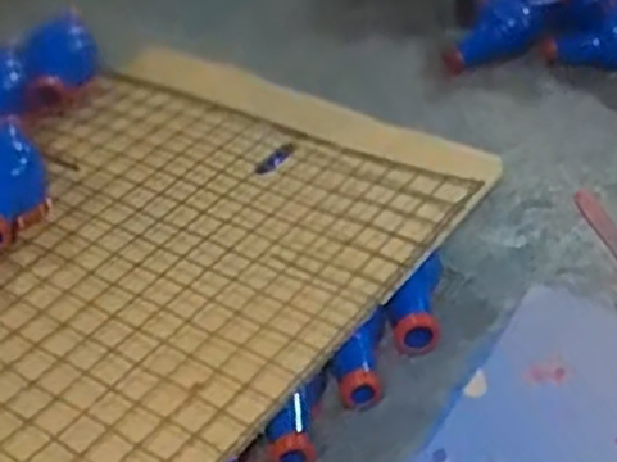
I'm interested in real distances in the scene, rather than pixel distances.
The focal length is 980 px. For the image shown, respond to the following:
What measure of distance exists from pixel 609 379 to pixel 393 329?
1.160 feet

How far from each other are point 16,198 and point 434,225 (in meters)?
0.455

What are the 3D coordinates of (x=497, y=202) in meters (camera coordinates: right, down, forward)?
(0.229, -0.035, 1.190)

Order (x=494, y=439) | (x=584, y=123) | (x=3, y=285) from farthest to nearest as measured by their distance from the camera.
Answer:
(x=584, y=123) > (x=3, y=285) > (x=494, y=439)

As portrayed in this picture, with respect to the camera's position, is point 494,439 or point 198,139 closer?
point 494,439

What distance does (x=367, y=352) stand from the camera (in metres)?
0.976

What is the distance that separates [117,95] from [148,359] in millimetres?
484

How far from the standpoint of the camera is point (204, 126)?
3.919ft

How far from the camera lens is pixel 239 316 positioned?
96.9 cm

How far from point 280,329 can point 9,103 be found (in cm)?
55.2

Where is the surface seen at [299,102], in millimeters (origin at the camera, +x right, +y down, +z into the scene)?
(-11, -160, 1219)

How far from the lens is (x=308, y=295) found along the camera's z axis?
0.975 meters

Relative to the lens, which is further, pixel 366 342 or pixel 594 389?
pixel 366 342

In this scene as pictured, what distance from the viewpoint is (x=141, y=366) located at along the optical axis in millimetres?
929

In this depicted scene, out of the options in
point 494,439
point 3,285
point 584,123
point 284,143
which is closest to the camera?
point 494,439

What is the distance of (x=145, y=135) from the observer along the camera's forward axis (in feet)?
3.923

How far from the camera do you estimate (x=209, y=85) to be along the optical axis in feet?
4.118

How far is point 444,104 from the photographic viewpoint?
1.359 metres

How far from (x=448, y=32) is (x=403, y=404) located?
2.075ft

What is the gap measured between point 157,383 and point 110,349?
0.071m

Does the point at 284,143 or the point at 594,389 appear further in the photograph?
the point at 284,143

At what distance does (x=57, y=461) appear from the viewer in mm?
851

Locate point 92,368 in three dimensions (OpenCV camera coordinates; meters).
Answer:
(-0.203, 0.130, 0.933)
